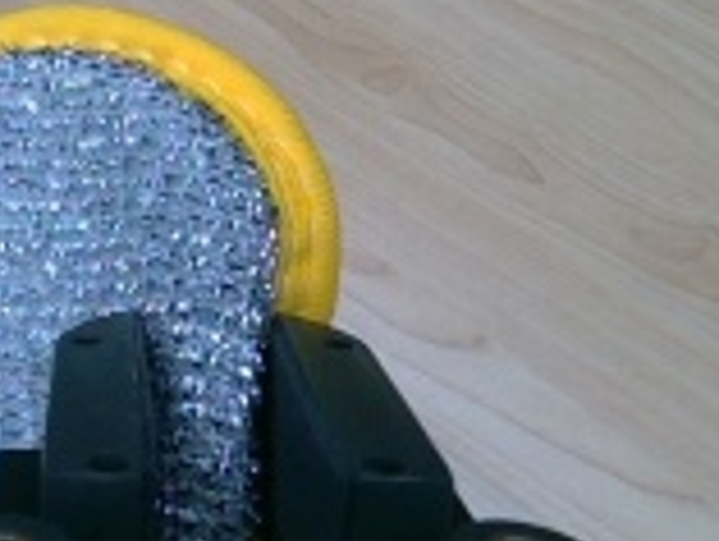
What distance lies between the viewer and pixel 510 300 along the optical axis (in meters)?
0.293

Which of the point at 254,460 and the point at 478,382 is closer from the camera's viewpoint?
the point at 254,460

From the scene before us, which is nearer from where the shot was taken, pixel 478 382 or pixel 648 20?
pixel 478 382

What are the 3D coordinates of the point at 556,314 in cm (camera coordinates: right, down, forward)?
(5.1, 1.3, 29.3)

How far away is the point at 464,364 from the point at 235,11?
0.145 metres

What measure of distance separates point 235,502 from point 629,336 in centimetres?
21.9

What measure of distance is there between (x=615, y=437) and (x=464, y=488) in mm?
43

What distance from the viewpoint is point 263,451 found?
9.2 cm

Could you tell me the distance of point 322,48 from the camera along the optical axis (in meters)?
0.338

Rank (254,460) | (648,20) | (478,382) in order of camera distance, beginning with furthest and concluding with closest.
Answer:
(648,20)
(478,382)
(254,460)

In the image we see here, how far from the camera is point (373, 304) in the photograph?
28.5cm

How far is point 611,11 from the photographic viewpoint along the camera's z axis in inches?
14.34

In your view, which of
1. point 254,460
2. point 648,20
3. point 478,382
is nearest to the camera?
point 254,460

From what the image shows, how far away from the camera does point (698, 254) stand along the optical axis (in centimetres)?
31.2

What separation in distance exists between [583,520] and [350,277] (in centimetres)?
8.8

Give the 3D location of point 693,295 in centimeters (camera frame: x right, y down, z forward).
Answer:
(8.9, 0.8, 30.4)

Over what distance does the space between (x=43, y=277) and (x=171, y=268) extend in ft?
0.045

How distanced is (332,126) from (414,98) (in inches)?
1.13

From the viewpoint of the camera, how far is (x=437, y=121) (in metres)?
0.327

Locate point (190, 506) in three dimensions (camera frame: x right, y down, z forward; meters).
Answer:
(-0.015, 0.022, 0.089)

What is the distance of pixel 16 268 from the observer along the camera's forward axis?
0.100m

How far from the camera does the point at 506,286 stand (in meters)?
0.295
